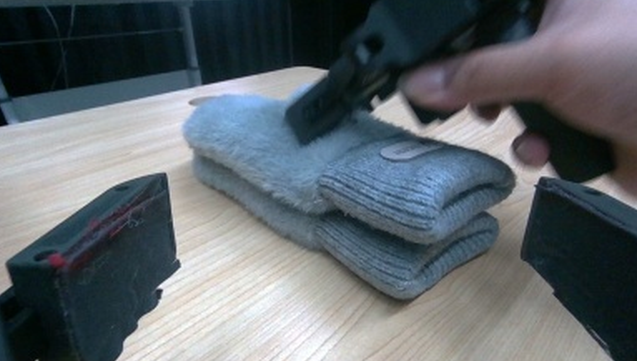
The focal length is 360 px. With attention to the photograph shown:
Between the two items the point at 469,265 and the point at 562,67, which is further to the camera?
the point at 469,265

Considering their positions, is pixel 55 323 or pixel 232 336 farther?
pixel 232 336

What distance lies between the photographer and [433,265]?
17.2 centimetres

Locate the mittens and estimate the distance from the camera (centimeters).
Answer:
(295, 153), 19.8 centimeters

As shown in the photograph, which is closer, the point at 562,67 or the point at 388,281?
the point at 562,67

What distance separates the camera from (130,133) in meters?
0.383

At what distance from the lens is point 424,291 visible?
17.3cm

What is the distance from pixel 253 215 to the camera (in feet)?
0.785

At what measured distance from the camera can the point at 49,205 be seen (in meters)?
0.254

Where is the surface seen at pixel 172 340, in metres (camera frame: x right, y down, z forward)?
(-0.063, 0.069, 0.154)

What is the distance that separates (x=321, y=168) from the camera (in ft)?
0.606

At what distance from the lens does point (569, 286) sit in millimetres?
80

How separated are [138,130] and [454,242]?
34.8 cm

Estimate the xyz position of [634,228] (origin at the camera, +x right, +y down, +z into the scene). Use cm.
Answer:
(5.9, 0.9, 6.7)

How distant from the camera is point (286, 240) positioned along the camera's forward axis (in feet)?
0.706

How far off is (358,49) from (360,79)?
0.013 meters

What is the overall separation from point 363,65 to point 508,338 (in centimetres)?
12.9

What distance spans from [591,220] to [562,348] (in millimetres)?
104
